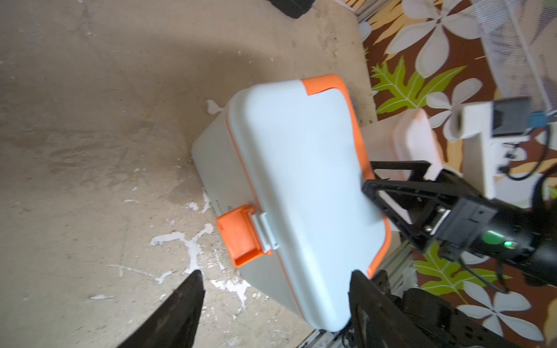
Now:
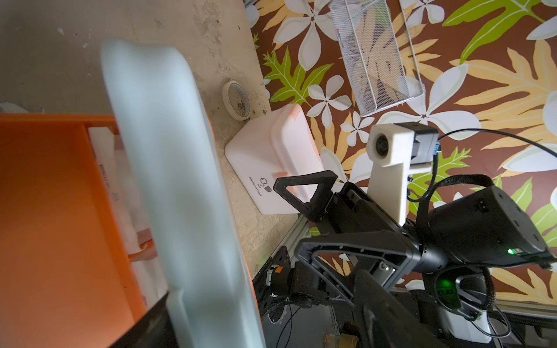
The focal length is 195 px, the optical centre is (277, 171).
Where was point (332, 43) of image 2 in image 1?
[467, 42]
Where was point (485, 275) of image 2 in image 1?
moved
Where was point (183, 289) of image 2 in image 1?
moved
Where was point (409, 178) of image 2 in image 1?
moved
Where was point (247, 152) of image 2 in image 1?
hidden
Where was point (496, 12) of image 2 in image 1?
out of view
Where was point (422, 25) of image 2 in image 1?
out of view
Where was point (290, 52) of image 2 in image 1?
[406, 60]
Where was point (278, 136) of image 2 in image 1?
[401, 140]
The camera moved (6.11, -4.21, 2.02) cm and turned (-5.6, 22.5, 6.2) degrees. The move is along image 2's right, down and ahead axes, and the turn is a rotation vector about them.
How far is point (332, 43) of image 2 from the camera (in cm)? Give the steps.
In image 1: (467, 42)
Lens distortion: small, but non-square pixels can throw off triangulation
Estimated depth ≈ 59.0 cm
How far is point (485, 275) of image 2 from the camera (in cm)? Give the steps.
In image 1: it moved, so can't triangulate
Estimated depth ≈ 20.5 cm
